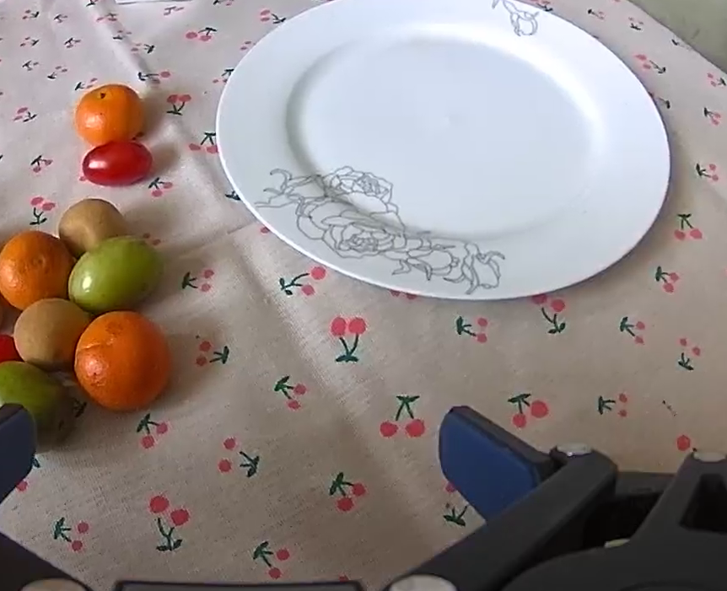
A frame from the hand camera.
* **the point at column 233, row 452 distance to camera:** 19.5 centimetres
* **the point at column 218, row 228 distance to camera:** 24.8 centimetres
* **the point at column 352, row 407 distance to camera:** 20.7 centimetres
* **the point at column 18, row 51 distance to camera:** 33.2 centimetres
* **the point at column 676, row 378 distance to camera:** 21.4 centimetres
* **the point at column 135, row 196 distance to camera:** 25.9 centimetres
